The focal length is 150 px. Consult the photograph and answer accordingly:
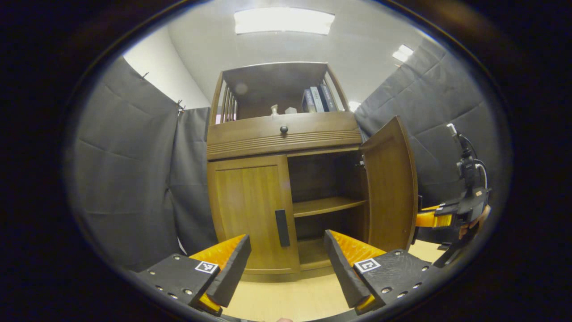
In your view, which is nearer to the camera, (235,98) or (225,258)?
(225,258)

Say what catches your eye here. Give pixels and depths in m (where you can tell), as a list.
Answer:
- shelf [328,205]
- shoe cabinet [286,134]: 0.215 m

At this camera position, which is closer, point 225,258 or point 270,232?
point 225,258

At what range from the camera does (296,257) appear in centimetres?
18.8

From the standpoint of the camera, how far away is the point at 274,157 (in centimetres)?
20.8

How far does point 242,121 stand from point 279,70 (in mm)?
223

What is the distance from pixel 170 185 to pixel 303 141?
0.48 meters

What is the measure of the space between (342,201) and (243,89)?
413 mm

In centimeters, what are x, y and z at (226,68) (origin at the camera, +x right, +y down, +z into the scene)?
(-44.7, -81.7, 79.9)

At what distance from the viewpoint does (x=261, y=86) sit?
1.173 feet

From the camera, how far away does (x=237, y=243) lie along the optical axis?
0.340ft

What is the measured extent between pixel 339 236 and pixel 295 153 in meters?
0.14

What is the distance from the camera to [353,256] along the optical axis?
2.84 inches

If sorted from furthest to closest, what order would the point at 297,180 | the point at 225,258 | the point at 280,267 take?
the point at 297,180, the point at 280,267, the point at 225,258

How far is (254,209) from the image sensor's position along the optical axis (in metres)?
0.20

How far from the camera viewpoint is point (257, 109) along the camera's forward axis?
1.360ft

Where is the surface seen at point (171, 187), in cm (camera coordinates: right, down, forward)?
(-39.8, 9.9, 38.2)

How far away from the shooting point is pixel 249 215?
0.637 feet
